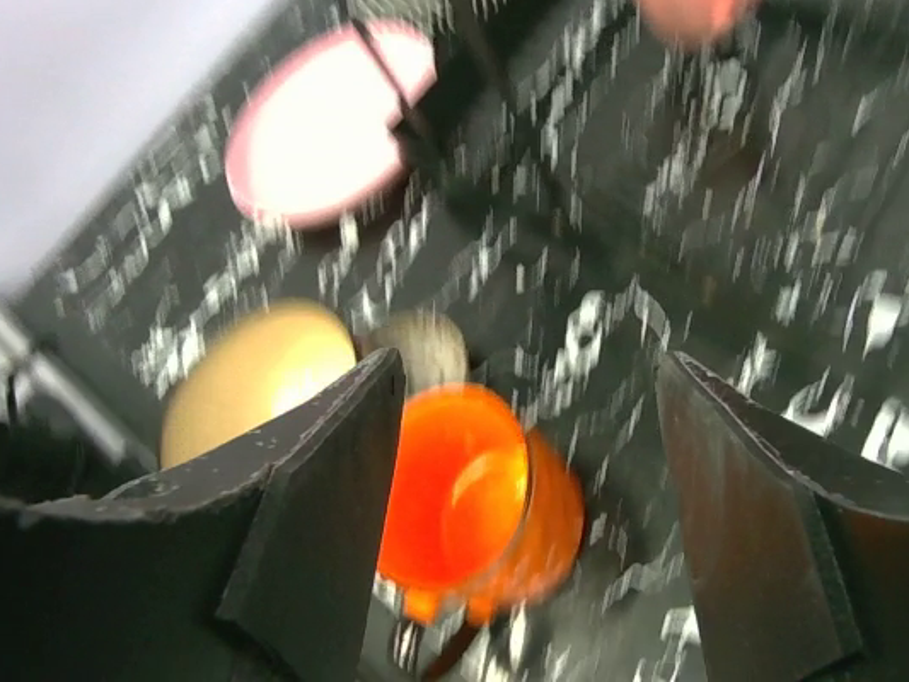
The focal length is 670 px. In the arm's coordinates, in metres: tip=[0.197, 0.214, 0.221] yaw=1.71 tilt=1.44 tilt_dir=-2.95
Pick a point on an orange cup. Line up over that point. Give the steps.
Orange cup: pixel (483, 532)
Where the gripper would land: (695, 540)
Error right in the picture ≈ -0.098 m
Error up in the picture ≈ 0.007 m
Picture right, in the arm's axes = (cos(yaw), sin(yaw)) = (cos(1.71), sin(1.71)) = (-0.139, 0.990)
Picture up, in the arm's axes = (-sin(yaw), cos(yaw)) = (-0.990, -0.139)
Move = error right × picture right + error up × picture up = -0.098 × (-0.139, 0.990) + 0.007 × (-0.990, -0.139) = (0.007, -0.098) m
Goal = tip + move = (0.197, 0.214) + (0.007, -0.098) = (0.204, 0.116) m
Length of the move = √(0.007² + (-0.098)²) = 0.098 m
Lined up already (within 0.02 m)? 0.098 ≥ 0.02, so no
